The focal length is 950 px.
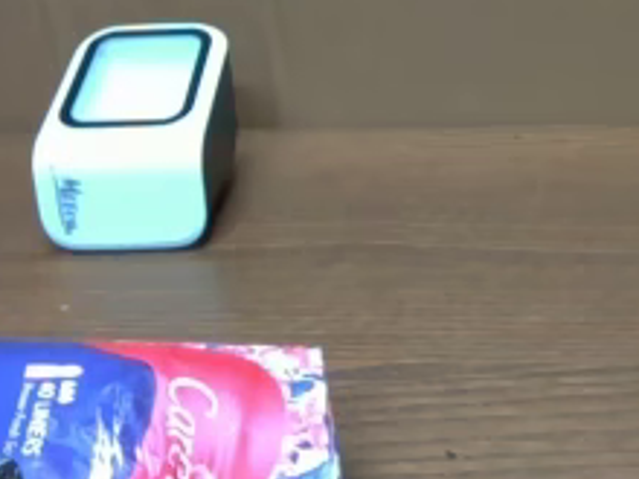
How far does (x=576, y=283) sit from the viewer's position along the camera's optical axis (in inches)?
17.88

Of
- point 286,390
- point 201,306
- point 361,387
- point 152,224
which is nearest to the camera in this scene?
point 286,390

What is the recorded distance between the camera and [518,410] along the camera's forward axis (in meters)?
0.381

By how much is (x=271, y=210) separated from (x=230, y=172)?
0.043 m

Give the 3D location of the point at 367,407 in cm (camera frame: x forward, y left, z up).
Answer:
(39.6, -2.1, -6.9)

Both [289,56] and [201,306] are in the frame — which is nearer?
[201,306]

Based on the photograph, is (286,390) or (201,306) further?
(201,306)

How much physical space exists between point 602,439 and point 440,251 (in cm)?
16.1

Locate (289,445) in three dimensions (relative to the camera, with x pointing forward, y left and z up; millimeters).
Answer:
(294, 8, -61)

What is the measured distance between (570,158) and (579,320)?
17.6 cm

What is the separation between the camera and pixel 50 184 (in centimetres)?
51.7

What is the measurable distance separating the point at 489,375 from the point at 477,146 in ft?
0.780

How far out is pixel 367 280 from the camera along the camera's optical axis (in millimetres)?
480

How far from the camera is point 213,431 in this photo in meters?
0.294

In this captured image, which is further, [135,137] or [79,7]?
[79,7]

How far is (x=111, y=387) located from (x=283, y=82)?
1.250ft

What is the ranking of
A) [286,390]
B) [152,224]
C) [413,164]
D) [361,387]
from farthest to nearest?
[413,164]
[152,224]
[361,387]
[286,390]

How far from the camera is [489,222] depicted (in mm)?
516

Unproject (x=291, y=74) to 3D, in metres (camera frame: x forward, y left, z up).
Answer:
(0.649, 0.017, 0.113)

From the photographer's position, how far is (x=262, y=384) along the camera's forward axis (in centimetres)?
31.5

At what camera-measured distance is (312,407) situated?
30.9cm

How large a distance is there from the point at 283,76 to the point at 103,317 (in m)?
0.240

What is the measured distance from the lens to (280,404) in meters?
0.308
